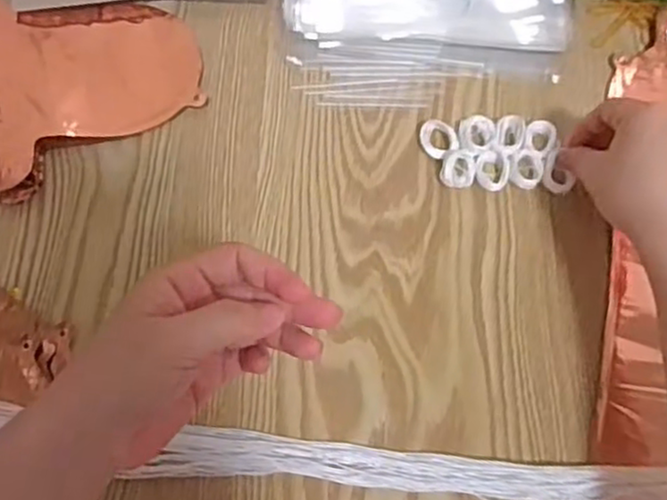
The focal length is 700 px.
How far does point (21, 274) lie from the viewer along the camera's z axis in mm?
429

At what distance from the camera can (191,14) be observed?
529mm

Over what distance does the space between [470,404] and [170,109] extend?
0.284m

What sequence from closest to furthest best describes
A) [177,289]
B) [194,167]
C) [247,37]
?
[177,289]
[194,167]
[247,37]

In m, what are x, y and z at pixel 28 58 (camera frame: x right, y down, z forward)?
(-0.220, -0.137, 0.491)

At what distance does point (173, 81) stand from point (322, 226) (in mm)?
153

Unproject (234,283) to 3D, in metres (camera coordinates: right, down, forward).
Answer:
(-0.045, 0.015, 0.310)

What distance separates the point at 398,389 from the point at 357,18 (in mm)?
278

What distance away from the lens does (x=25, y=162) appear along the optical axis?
0.444m

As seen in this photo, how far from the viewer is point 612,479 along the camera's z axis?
0.419 metres

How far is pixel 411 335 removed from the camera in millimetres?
447

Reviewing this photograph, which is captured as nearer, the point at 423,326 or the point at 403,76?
the point at 423,326

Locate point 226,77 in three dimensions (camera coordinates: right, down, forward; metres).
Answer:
(-0.079, -0.124, 0.510)

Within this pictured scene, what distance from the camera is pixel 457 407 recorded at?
431mm

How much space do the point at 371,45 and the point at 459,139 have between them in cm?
9.9

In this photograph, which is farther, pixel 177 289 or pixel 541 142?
pixel 541 142

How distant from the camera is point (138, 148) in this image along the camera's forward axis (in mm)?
480

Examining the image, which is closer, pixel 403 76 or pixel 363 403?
pixel 363 403

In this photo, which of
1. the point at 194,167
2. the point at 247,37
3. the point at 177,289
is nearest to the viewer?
the point at 177,289

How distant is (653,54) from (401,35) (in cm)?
19.1

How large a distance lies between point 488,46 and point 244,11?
184 millimetres

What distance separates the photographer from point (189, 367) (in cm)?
27.7

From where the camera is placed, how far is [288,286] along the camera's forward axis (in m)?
0.300
